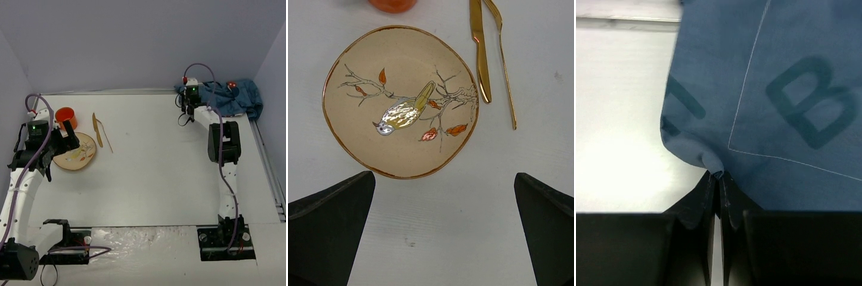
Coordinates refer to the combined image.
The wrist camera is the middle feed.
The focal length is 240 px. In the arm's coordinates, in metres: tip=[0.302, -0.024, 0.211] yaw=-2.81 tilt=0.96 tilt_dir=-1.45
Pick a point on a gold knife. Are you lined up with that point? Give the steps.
Gold knife: at (479, 55)
Where the gripper would land if it went straight down: (411, 168)
Error right in the picture ≈ 0.100 m
Error up in the picture ≈ 0.171 m
Picture right, in the arm's axes = (cos(yaw), sin(yaw)) = (cos(-2.81), sin(-2.81)) = (-0.946, -0.326)
Picture up, in the arm's axes = (-sin(yaw), cos(yaw)) = (0.326, -0.946)
Move = error right × picture right + error up × picture up = 0.100 × (-0.946, -0.326) + 0.171 × (0.326, -0.946) = (-0.039, -0.194) m
Goal = tip + move = (0.302, -0.024) + (-0.039, -0.194) = (0.263, -0.218) m
Distance to move = √((-0.039)² + (-0.194)²) = 0.198 m
Lined up (within 0.02 m)? 0.198 ≥ 0.02, so no
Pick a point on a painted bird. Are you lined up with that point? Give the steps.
Painted bird: at (401, 100)
Where the gripper would land if it went straight down: (411, 168)
Error right in the picture ≈ -0.016 m
Error up in the picture ≈ 0.093 m
Picture right, in the arm's axes = (cos(yaw), sin(yaw)) = (cos(-2.81), sin(-2.81)) = (-0.946, -0.326)
Picture up, in the arm's axes = (-sin(yaw), cos(yaw)) = (0.326, -0.946)
Move = error right × picture right + error up × picture up = -0.016 × (-0.946, -0.326) + 0.093 × (0.326, -0.946) = (0.045, -0.083) m
Goal = tip + move = (0.302, -0.024) + (0.045, -0.083) = (0.347, -0.107) m
Distance to move = √(0.045² + (-0.083)²) = 0.094 m
Lined up (within 0.02 m)? 0.094 ≥ 0.02, so no
